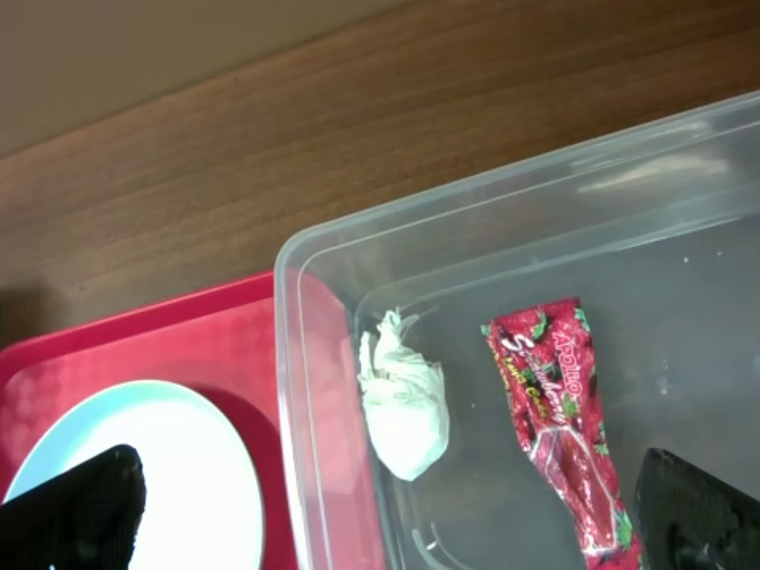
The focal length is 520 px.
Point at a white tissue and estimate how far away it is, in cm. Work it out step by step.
Position in the image: (399, 379)
Edges: (388, 311), (418, 474)
Apparent span = sqrt((418 - 388)^2 + (474 - 311)^2) = 166 px
Actual span: about 9.0 cm
Depth = focal length * actual span / apparent span = 520 * 9.0 / 166 = 28.2 cm
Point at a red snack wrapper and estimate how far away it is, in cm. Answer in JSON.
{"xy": [537, 338], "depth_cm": 28.2}
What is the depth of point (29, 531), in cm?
6.6
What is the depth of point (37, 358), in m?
0.379
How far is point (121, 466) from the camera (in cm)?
8.7
